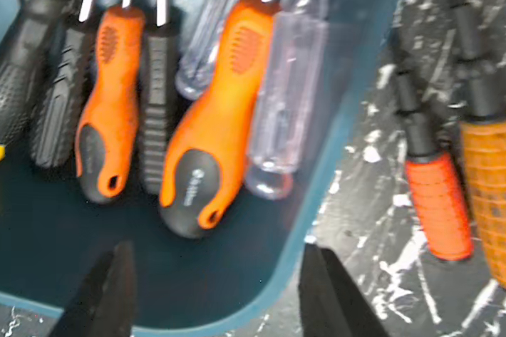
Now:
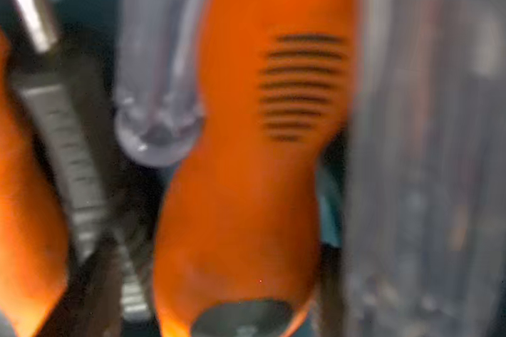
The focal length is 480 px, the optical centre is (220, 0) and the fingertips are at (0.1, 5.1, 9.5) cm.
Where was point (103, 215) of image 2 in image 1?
[159, 112]
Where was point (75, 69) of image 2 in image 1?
[170, 35]
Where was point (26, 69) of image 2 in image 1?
[151, 30]
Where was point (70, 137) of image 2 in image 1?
[159, 65]
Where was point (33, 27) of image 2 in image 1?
[159, 15]
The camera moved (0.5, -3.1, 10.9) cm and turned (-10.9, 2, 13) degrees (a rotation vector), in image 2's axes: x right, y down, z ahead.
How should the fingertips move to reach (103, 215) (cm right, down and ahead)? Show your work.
Match in image 1: (159, 112)
Lens distortion: small
Without the rotation = (159, 112) rotated by (10.9, -2, -13) degrees = (160, 32)
Parallax in y = 32 - 215 = -183 px
Pixels from centre = 32 - 0 = 32 px
Depth = (focal length * move down - pixels from centre * move ahead) / parallax = (480 * (-3.1) - 32 * 10.9) / (-183) = (-1488 - 348.8) / (-183) = -1836.8 / (-183) = 10.0 cm
Right of the camera ~ -2.5 cm
Down from the camera ~ 4.2 cm
Offset = (right, down, depth) - fingertips = (-2.5, 4.2, 10.0) - (0.1, 5.1, 9.5) = (-2.6, -0.9, 0.5) cm
If I closed now, would that point be between the fingertips? maybe
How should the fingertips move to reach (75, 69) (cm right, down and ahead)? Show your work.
Match in image 1: (170, 35)
Lens distortion: small
Without the rotation = (170, 35) rotated by (10.9, -2, -13) degrees = (152, -44)
Parallax in y = -44 - 69 = -113 px
Pixels from centre = -44 - 0 = -44 px
Depth = (focal length * move down - pixels from centre * move ahead) / parallax = (480 * (-3.1) - (-44) * 10.9) / (-113) = (-1488 - (-479.6)) / (-113) = -1008.4 / (-113) = 8.9 cm
Right of the camera = (x - centre x) * depth / focal length = (75 - 220) * 8.9 / 480 = -2.7 cm
Down from the camera = (y - centre y) * depth / focal length = (69 - 0) * 8.9 / 480 = 1.3 cm
Offset = (right, down, depth) - fingertips = (-2.7, 1.3, 8.9) - (0.1, 5.1, 9.5) = (-2.8, -3.8, -0.6) cm
If I closed now, would that point be between the fingertips? no
